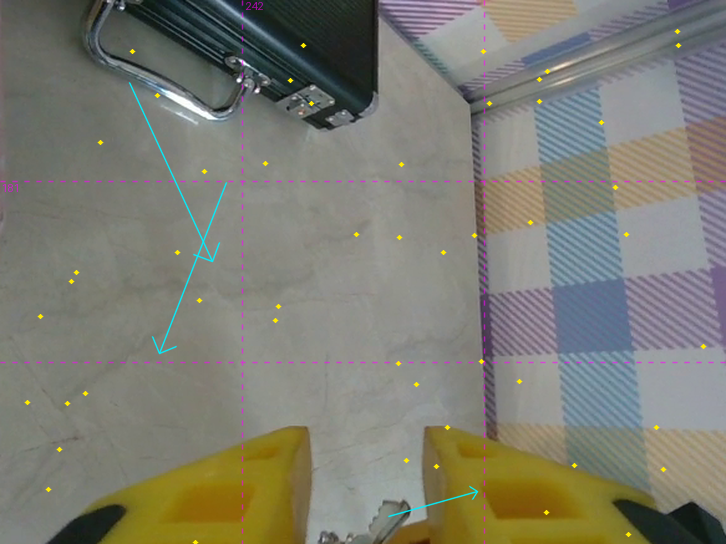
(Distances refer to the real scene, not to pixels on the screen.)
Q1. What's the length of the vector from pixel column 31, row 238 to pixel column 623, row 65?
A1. About 26.8 in

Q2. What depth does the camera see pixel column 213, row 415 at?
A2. About 11.9 in

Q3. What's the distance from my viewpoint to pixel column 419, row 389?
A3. About 19.4 in

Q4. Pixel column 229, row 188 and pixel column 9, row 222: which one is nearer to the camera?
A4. Pixel column 9, row 222

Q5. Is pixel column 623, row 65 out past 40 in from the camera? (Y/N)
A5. N

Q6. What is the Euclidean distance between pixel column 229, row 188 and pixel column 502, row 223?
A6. About 18.5 in

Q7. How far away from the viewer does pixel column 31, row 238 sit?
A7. About 9.3 in

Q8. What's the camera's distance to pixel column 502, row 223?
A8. About 27.7 in

